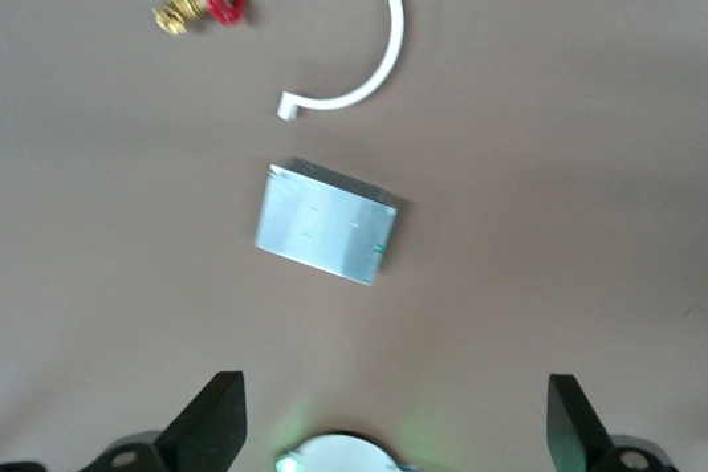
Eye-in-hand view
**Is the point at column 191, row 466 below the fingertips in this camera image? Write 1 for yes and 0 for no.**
1.

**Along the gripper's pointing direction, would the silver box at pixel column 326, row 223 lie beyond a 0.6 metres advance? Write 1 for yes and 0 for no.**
0

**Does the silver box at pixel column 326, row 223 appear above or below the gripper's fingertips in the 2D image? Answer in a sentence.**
In the 2D image, the silver box at pixel column 326, row 223 is above the gripper's fingertips.

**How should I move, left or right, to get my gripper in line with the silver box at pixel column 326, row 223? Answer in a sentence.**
To grasp the silver box at pixel column 326, row 223, the jaws have to slide left.

